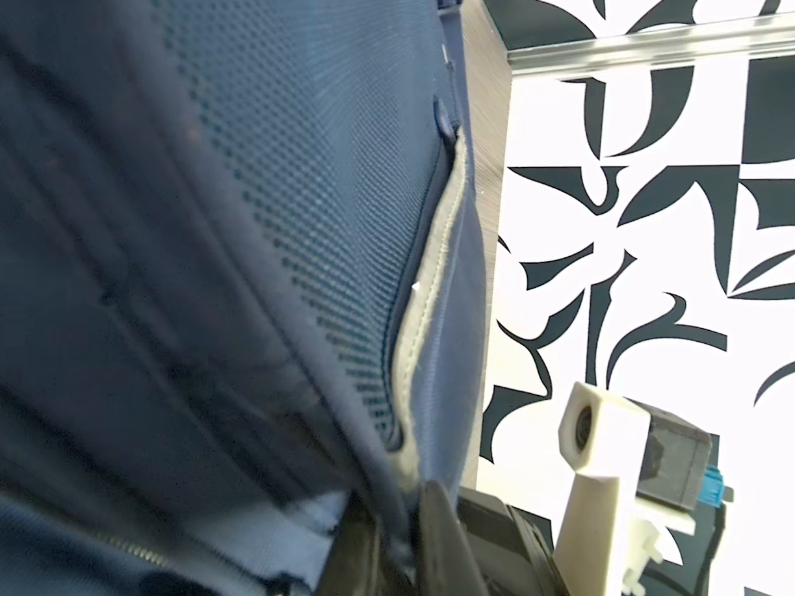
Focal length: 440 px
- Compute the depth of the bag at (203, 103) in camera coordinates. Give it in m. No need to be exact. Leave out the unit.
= 0.05
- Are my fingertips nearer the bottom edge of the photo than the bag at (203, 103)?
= yes
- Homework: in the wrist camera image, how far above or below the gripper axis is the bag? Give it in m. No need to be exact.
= 0.08 up
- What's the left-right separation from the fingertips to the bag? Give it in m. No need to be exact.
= 0.02 left
